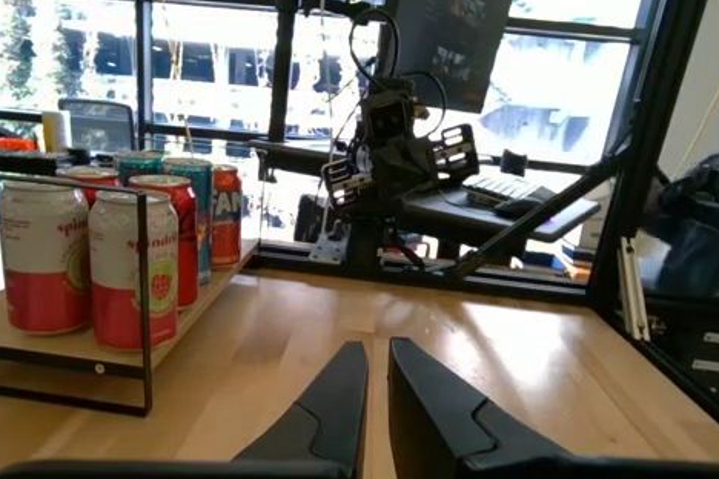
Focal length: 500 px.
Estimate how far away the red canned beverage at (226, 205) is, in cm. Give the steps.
Actual span ≈ 11.9 cm
Opposite edges: (226, 166), (226, 266)
Span in pixels = 266 - 166 = 100 px
Distance = focal length × actual span / span in pixels = 500 × 11.9 / 100 = 59.5 cm
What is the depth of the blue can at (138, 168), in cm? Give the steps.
Actual span ≈ 3.8 cm
Opposite edges: (117, 168), (160, 168)
Span in pixels = 160 - 117 = 43 px
Distance = focal length × actual span / span in pixels = 500 × 3.8 / 43 = 44.2 cm
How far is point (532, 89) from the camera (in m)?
3.347
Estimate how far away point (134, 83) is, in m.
3.198
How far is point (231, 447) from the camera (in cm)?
37.0
